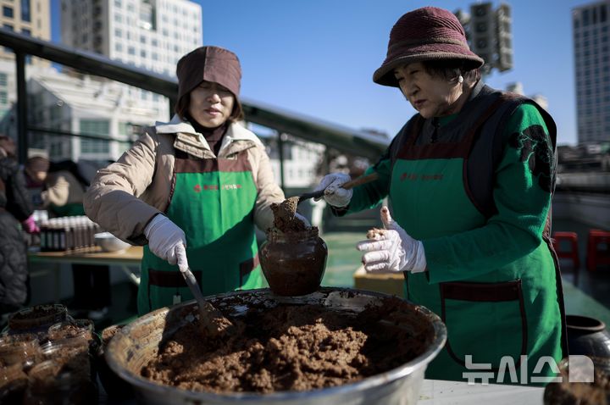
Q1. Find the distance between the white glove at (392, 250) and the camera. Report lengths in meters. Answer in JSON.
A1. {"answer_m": 1.33}

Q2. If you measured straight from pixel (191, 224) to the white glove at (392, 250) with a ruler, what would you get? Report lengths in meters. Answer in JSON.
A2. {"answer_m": 0.77}

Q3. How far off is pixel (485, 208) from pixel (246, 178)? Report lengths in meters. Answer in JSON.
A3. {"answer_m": 0.86}

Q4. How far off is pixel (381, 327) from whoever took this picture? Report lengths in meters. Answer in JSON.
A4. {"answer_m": 1.34}

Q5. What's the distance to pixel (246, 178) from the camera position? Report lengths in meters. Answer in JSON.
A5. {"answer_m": 1.95}

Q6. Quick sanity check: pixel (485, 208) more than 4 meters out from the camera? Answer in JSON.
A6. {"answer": false}

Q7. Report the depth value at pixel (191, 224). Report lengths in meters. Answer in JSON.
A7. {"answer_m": 1.81}

